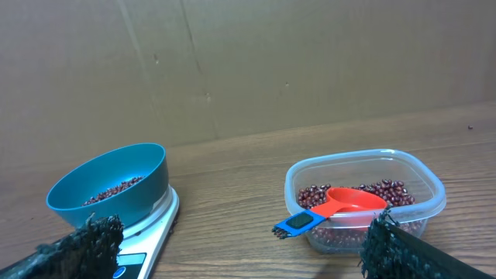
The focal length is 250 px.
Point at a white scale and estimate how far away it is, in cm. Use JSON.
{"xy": [147, 235], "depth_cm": 34.8}
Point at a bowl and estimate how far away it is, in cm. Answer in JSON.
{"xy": [136, 160], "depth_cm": 44.5}
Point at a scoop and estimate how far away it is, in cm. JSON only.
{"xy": [346, 200], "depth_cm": 28.1}
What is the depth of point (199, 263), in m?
0.32
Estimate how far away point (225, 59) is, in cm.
57.3
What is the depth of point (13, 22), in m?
0.60
